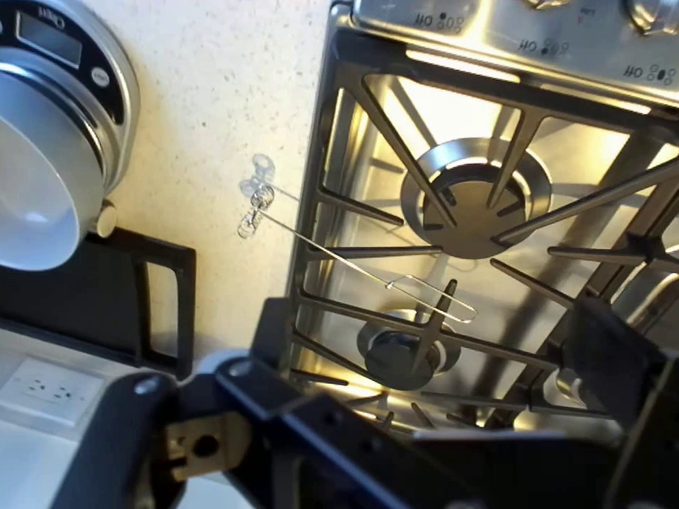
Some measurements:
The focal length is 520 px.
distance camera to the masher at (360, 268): 21.3 inches
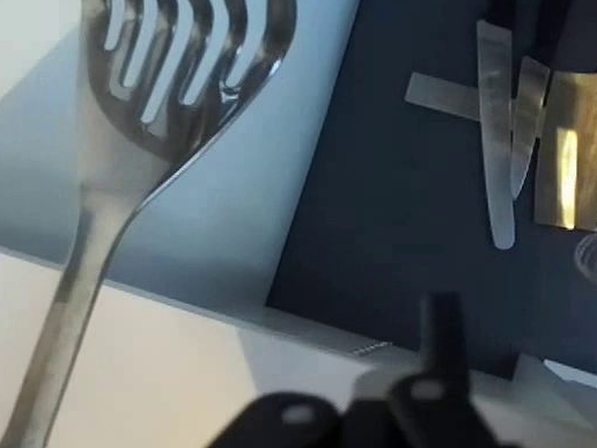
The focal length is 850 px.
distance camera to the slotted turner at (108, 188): 10.6 inches
